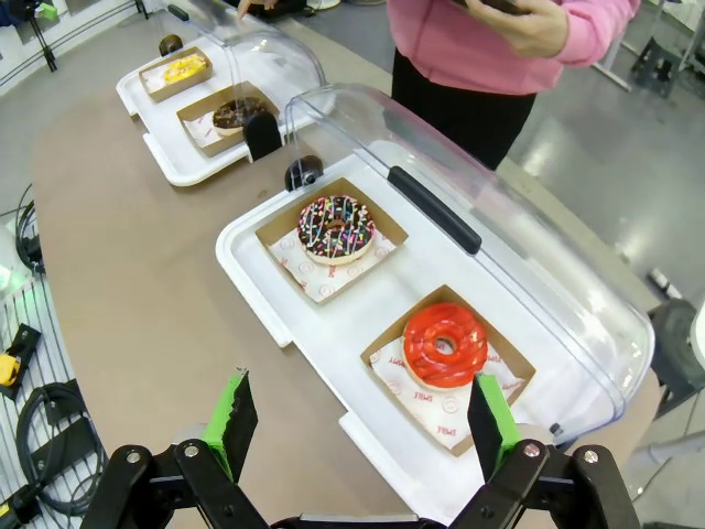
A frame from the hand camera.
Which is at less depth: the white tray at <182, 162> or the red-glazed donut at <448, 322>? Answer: The red-glazed donut
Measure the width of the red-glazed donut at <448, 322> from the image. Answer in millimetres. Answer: ~89 millimetres
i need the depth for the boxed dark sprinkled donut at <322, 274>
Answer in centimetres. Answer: ~47.9 centimetres
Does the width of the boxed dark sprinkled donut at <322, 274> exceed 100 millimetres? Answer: Yep
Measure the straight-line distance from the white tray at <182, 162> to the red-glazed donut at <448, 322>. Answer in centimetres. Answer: ~47.6 centimetres
